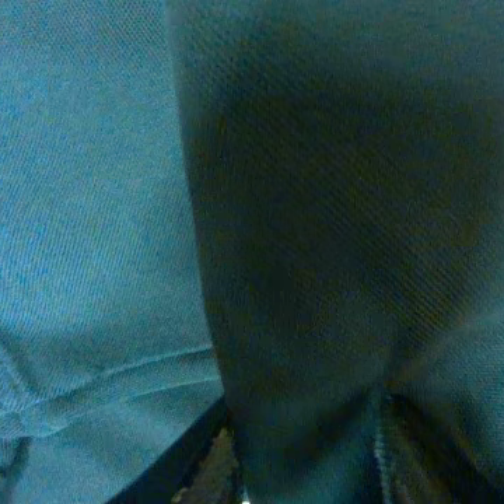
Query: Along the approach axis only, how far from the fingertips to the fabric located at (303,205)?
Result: Roughly 1.5 cm
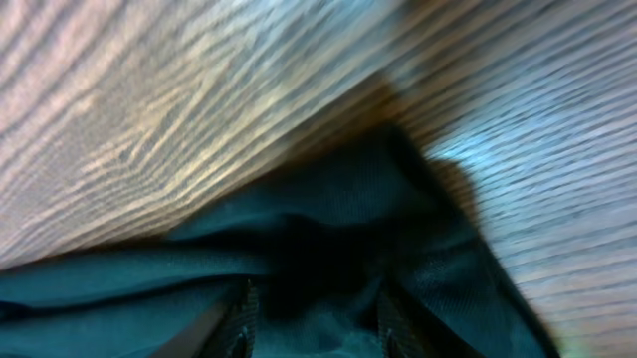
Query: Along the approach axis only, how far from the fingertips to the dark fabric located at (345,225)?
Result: Roughly 2.1 cm
